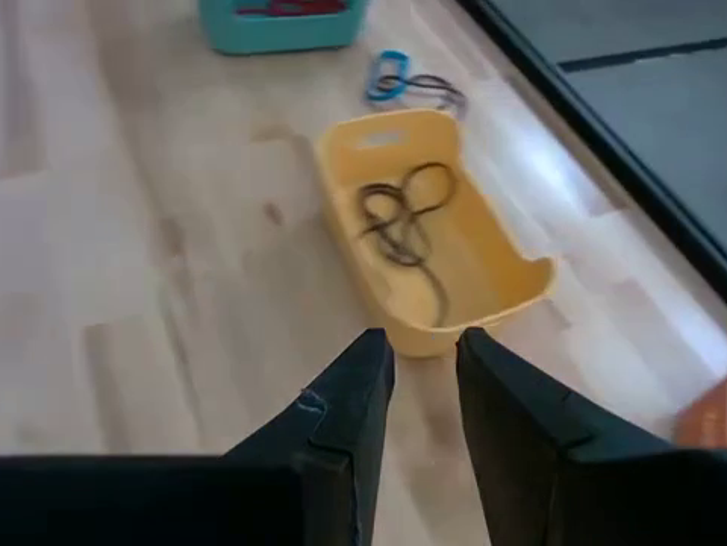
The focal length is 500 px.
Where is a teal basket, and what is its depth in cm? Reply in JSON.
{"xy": [243, 35], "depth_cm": 40.1}
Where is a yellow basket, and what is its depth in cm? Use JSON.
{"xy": [374, 146], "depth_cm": 33.2}
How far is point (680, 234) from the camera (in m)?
0.37
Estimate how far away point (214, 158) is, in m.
0.36
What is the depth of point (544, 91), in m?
0.45
